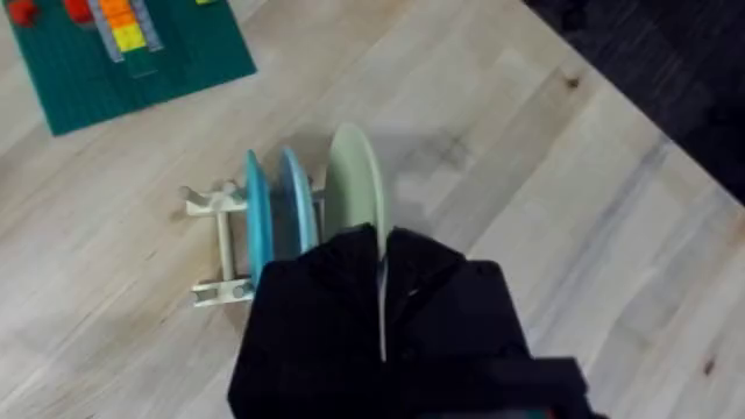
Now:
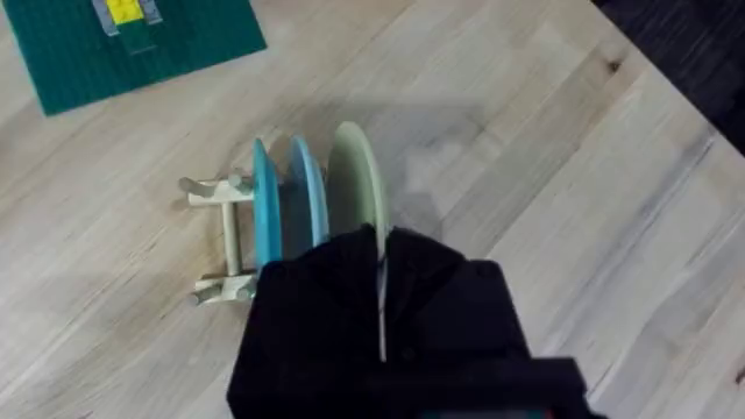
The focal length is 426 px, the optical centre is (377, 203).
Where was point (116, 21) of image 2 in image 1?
[122, 49]
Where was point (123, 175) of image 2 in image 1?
[125, 189]
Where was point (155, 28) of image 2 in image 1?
[156, 55]
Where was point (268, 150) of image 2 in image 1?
[259, 162]
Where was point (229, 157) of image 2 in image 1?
[222, 172]
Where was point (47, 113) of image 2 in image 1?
[54, 134]
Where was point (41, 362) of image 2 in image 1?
[45, 367]
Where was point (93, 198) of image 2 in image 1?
[96, 211]
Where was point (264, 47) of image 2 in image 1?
[254, 71]
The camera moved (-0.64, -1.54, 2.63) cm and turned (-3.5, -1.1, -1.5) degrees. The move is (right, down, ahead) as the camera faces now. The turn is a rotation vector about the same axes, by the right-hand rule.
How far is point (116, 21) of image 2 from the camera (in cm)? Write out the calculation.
Same point in image 1: (122, 49)
Lens distortion: small
Corrected for the turn = (122, 49) rotated by (3.5, 1.1, 1.5) degrees = (131, 14)
Disparity in x = 131 − 116 = 15 px
Pixels from centre = 131 − 377 = -246 px
Depth = (focal length × move right − pixels from centre × move ahead) / disparity = (426 × (-0.64) − (-246) × 2.63) / 15 = (-272.64 − (-646.98)) / 15 = 374.34 / 15 = 25.0 cm
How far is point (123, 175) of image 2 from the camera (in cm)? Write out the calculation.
Same point in image 1: (125, 189)
Lens distortion: small
Corrected for the turn = (125, 189) rotated by (3.5, 1.1, 1.5) degrees = (136, 157)
Disparity in y = 157 − 175 = -18 px
Pixels from centre = 157 − 203 = -46 px
Depth = (focal length × move down − pixels from centre × move ahead) / disparity = (426 × (-1.54) − (-46) × 2.63) / (-18) = (-656.04 − (-120.98)) / (-18) = -535.06 / (-18) = 29.7 cm
